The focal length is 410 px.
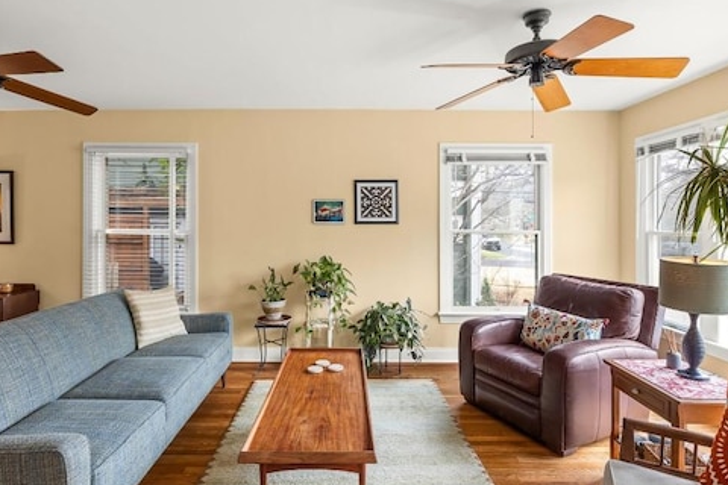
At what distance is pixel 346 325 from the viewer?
4.05 m

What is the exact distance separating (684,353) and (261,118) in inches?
148

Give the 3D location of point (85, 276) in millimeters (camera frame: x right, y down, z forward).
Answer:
(-2849, 345, 3973)

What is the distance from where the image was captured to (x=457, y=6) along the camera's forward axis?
2.20 meters

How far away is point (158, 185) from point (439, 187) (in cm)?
289

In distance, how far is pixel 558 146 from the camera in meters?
4.29

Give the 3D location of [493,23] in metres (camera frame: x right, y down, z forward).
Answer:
(0.75, -1.29, 2.41)

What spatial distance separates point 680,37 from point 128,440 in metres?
3.83

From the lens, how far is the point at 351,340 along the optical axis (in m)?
4.18

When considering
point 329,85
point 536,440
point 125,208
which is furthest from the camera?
point 125,208

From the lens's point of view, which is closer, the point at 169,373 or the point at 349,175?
the point at 169,373

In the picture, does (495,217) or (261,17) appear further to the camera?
(495,217)

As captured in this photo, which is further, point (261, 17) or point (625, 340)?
point (625, 340)

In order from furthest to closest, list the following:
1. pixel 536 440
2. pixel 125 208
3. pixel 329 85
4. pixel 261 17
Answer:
pixel 125 208
pixel 329 85
pixel 536 440
pixel 261 17

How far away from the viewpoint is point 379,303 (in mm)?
3907

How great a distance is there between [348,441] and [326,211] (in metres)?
2.60

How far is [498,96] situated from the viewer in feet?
12.5

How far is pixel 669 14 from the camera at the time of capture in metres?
2.38

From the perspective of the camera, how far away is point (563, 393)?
98.2 inches

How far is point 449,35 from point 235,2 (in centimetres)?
130

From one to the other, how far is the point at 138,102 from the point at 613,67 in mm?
3840

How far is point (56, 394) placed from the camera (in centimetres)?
211

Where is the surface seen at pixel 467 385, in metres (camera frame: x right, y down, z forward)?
(0.78, 1.10, 3.22)
